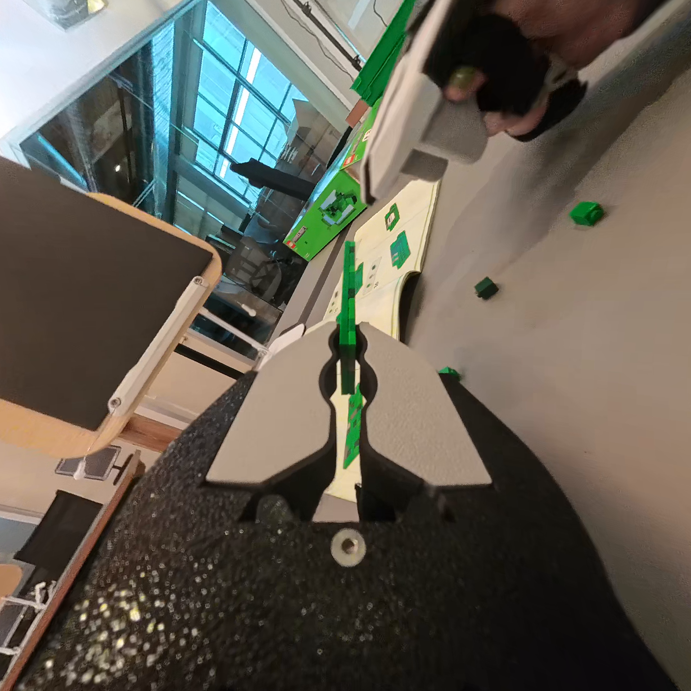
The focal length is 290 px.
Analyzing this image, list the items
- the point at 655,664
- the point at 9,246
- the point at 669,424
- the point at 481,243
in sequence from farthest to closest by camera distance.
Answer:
the point at 9,246, the point at 481,243, the point at 669,424, the point at 655,664

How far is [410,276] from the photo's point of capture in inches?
10.74

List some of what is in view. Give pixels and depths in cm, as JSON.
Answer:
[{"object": "grey table", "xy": [560, 374], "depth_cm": 12.5}, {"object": "green box", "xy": [325, 220], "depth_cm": 58.1}, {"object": "open instruction booklet", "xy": [407, 239], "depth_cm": 31.0}, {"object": "flat green brick plate", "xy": [349, 295], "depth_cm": 13.5}]

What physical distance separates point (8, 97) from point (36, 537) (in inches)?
114.26

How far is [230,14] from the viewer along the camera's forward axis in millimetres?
3211

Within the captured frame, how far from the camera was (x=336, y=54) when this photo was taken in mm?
3322

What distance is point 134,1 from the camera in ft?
8.170

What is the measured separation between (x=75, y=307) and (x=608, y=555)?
0.532 m

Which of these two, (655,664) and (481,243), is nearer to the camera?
(655,664)

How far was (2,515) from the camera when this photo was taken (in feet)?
8.062

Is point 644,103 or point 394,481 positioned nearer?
point 394,481

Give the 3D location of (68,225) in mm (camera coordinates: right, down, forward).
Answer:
(-389, -168, 407)

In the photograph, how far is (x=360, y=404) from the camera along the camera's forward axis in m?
0.232

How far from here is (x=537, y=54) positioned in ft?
0.499

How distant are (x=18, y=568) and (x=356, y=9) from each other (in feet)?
16.983

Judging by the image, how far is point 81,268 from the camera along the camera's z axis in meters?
0.394

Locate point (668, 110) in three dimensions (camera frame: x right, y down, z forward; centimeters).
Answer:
(16.2, -11.8, 14.6)

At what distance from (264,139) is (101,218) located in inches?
204.53
